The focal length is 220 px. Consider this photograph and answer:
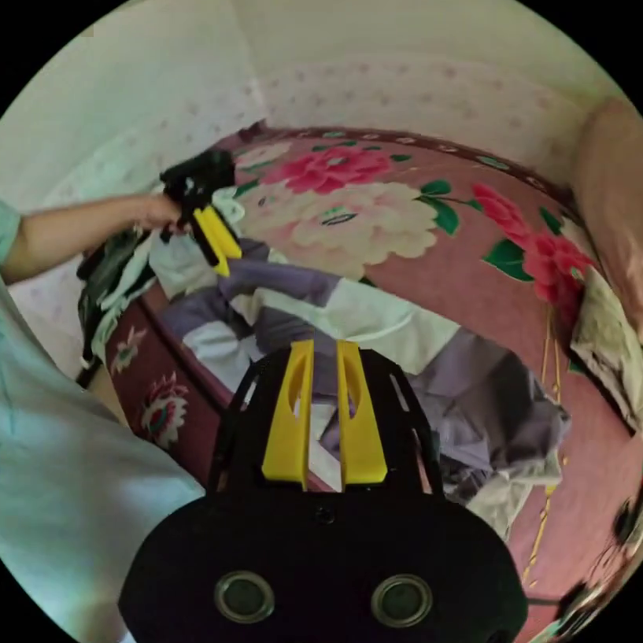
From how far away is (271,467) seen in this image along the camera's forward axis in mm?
57

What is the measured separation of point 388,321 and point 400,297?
111 millimetres

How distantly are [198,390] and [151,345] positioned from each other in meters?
0.212

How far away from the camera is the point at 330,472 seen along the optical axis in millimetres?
237

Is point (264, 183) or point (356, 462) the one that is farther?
point (264, 183)

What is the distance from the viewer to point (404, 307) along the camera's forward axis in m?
0.329

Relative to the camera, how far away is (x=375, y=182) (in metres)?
0.704

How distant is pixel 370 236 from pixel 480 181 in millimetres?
668

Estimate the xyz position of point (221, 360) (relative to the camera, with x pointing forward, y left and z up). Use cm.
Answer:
(35.5, 17.2, -6.4)

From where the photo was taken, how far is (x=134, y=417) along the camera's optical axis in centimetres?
35.0

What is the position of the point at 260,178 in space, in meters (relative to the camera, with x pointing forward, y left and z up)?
(0.890, 0.272, 0.658)

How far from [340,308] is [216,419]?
0.908ft

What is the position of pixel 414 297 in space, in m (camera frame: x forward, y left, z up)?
(0.406, -0.178, 0.048)

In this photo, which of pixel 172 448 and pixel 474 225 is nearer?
pixel 172 448

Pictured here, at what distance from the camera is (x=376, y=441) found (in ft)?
0.212

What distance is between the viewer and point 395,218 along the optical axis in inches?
22.01

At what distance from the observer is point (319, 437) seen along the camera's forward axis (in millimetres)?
251

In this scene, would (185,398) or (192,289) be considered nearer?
(185,398)

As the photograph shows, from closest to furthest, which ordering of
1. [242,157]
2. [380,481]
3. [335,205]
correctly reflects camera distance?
[380,481] < [335,205] < [242,157]

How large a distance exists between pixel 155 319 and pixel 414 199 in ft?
2.675

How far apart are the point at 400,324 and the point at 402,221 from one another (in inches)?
14.55

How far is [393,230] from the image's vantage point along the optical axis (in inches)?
20.82

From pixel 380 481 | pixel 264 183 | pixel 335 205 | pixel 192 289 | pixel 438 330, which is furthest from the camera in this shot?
pixel 264 183
